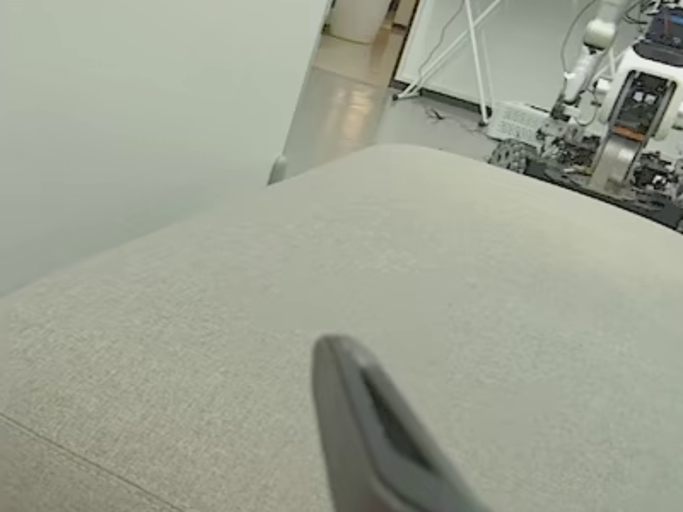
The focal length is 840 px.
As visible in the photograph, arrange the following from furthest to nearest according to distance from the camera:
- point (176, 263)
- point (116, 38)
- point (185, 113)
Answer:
1. point (185, 113)
2. point (116, 38)
3. point (176, 263)

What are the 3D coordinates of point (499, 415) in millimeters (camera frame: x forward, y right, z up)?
(541, 93, -97)

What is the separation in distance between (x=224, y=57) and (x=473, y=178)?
38.4 centimetres

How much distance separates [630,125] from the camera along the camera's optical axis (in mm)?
2527

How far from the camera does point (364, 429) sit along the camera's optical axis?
91 mm

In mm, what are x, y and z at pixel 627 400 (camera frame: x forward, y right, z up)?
(625, 189, -99)

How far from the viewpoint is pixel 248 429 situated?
1.492ft

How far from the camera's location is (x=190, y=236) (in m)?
0.698

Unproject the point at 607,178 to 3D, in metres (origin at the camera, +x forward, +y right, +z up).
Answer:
(2.615, 0.719, 0.213)

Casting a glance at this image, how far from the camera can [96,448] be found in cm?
42.4

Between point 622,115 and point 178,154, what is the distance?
5.443ft

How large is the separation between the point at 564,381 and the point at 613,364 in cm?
8.0

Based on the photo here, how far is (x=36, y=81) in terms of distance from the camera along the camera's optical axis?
0.836 metres

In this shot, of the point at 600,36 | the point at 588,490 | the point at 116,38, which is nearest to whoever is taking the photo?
the point at 588,490

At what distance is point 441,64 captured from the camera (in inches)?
166.09

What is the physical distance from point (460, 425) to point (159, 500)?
190mm

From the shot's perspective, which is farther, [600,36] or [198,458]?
[600,36]

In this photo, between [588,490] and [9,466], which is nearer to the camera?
[9,466]

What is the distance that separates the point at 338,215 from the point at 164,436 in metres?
0.422

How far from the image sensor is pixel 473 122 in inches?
163.39

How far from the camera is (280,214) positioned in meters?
0.788

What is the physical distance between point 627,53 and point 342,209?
1838 millimetres

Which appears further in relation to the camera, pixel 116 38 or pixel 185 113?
pixel 185 113
